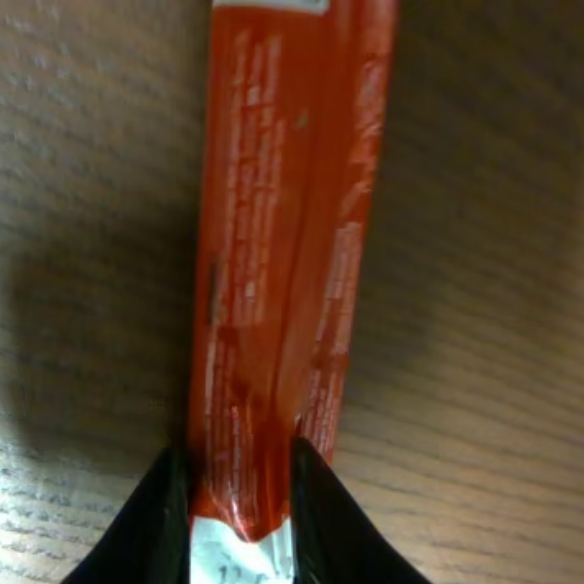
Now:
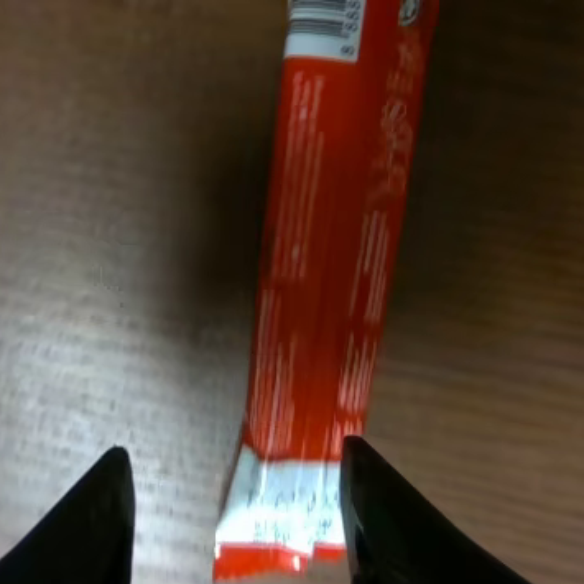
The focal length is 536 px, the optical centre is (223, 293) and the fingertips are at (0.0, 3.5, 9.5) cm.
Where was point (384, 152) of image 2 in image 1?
[359, 141]
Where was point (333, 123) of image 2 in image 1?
[296, 105]
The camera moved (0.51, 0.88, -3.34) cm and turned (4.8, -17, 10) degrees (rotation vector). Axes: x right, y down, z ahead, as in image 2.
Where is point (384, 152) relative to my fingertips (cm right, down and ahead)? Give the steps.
Match in image 1: (359, 141)
Lens distortion: small
With the camera's turn undone = (359, 141) rotated by (-4.8, 17, -10) degrees = (512, 135)
Shift in x = 512 − 384 = 128 px
Pixels from centre = 512 − 223 = 289 px
Depth = (focal length × move right − pixels from centre × move ahead) / shift = (536 × 0.51 − 289 × (-3.34)) / 128 = (273.36 − (-965.26)) / 128 = 1238.62 / 128 = 9.7 cm
Right of the camera = (x − centre x) × depth / focal length = (384 − 223) × 9.7 / 536 = 2.9 cm
Down from the camera = (y − centre y) × depth / focal length = (152 − 293) × 9.7 / 536 = -2.6 cm
From the fingertips = (right, down, depth) − fingertips = (2.9, -2.6, 9.7) − (0.0, 3.5, 9.5) = (2.9, -6.1, 0.2) cm
Would the fingertips close on that exact spot? no
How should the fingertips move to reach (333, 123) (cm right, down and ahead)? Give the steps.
Match in image 1: (296, 105)
Lens distortion: small
With the camera's turn undone = (296, 105) rotated by (-4.8, 17, -10) degrees = (431, 117)
Shift in x = 431 − 333 = 98 px
Pixels from centre = 431 − 223 = 208 px
Depth = (focal length × move right − pixels from centre × move ahead) / shift = (536 × 0.51 − 208 × (-3.34)) / 98 = (273.36 − (-694.72)) / 98 = 968.08 / 98 = 9.9 cm
Right of the camera = (x − centre x) × depth / focal length = (333 − 223) × 9.9 / 536 = 2.0 cm
Down from the camera = (y − centre y) × depth / focal length = (123 − 293) × 9.9 / 536 = -3.1 cm
From the fingertips = (right, down, depth) − fingertips = (2.0, -3.1, 9.9) − (0.0, 3.5, 9.5) = (2.0, -6.6, 0.4) cm
Would the fingertips close on that exact spot? no
